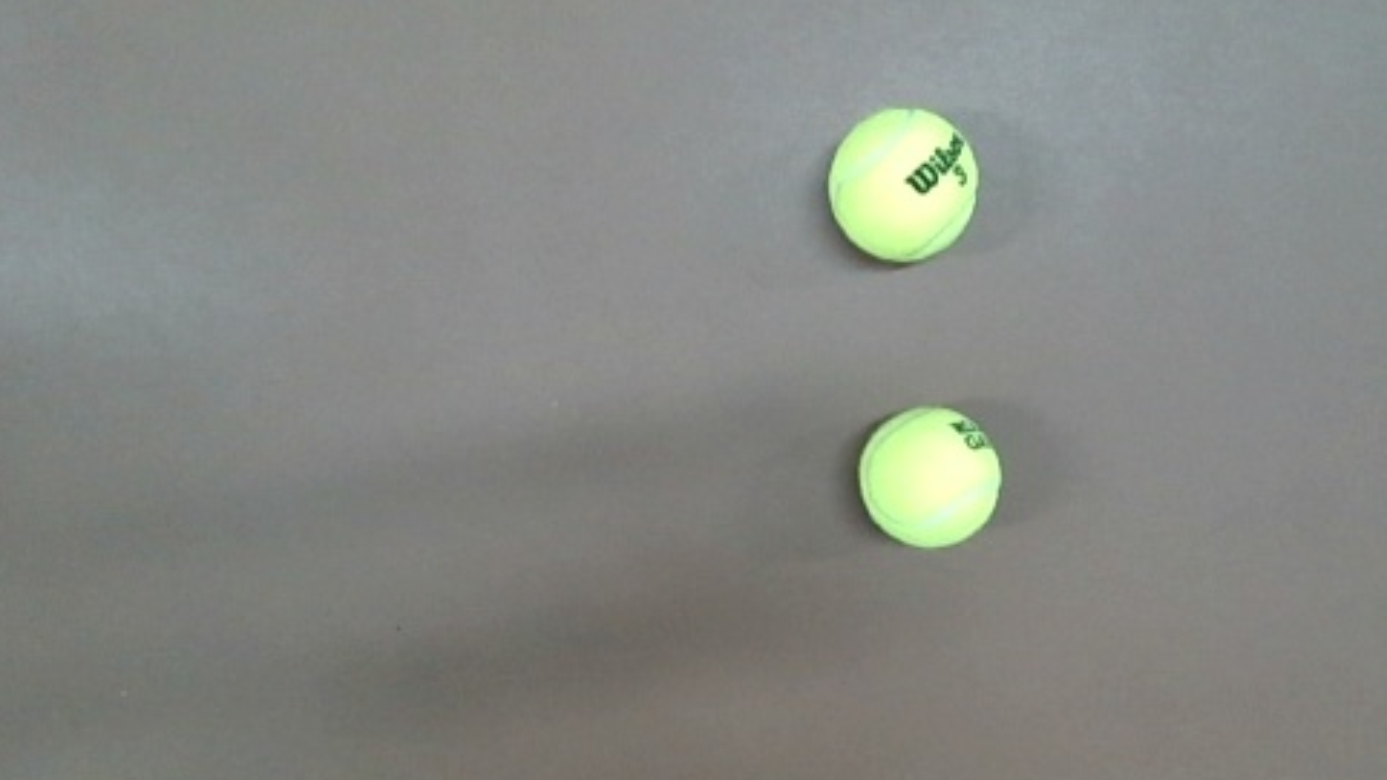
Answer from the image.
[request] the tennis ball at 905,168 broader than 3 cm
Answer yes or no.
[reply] Yes.
